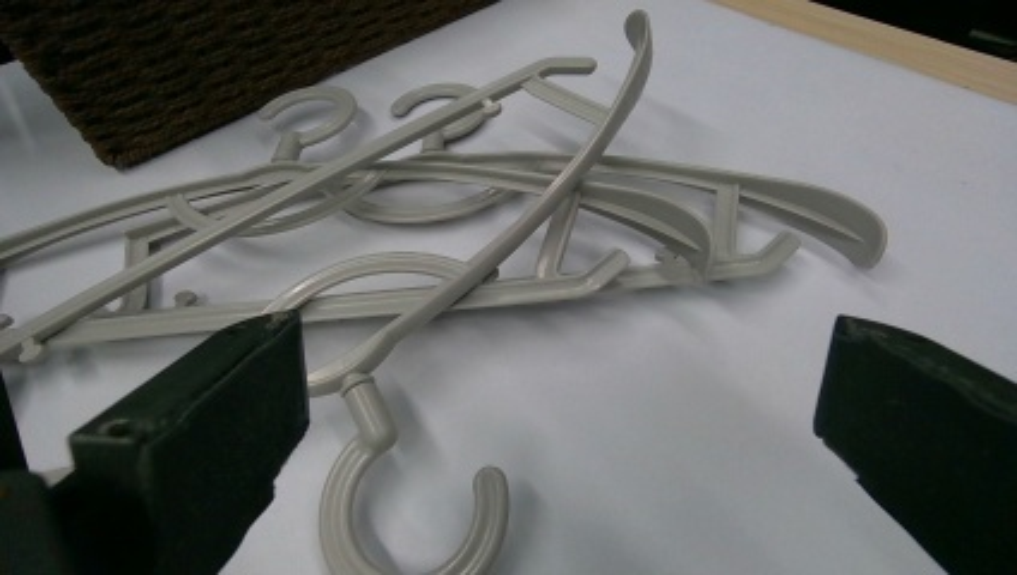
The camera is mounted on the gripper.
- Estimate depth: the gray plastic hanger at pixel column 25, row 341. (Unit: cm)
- 21.8 centimetres
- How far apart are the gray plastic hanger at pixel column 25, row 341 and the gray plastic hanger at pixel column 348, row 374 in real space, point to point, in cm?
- 14.7 centimetres
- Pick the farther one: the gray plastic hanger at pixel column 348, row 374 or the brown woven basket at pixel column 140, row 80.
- The brown woven basket
